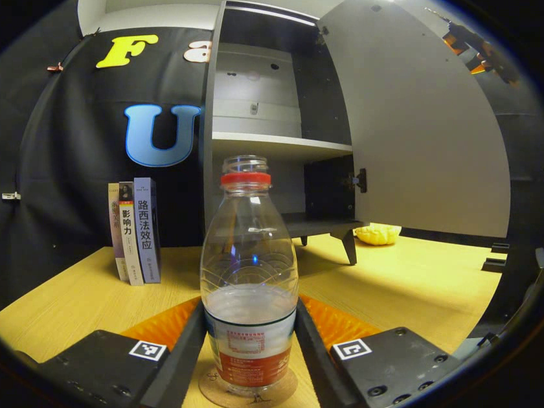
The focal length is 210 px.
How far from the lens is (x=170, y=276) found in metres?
0.43

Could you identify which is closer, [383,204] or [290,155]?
[383,204]

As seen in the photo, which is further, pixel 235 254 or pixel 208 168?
pixel 208 168

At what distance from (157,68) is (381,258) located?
1.19 metres

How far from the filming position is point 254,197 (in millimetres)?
112

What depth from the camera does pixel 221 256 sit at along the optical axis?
10.0 centimetres

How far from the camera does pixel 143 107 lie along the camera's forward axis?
0.61 metres

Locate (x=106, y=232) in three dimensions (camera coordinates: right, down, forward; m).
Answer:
(-0.610, 0.125, 0.584)

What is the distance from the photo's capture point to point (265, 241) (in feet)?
0.34

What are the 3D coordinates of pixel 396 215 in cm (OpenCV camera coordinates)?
(24.7, 2.6, 35.8)

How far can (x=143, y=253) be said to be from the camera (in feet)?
1.17

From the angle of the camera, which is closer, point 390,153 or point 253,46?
point 390,153

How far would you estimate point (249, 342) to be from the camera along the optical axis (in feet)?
0.30

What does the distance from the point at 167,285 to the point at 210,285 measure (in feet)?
1.20

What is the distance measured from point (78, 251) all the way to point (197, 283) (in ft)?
1.97

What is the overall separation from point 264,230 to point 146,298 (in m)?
0.36

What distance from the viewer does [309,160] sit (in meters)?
0.59
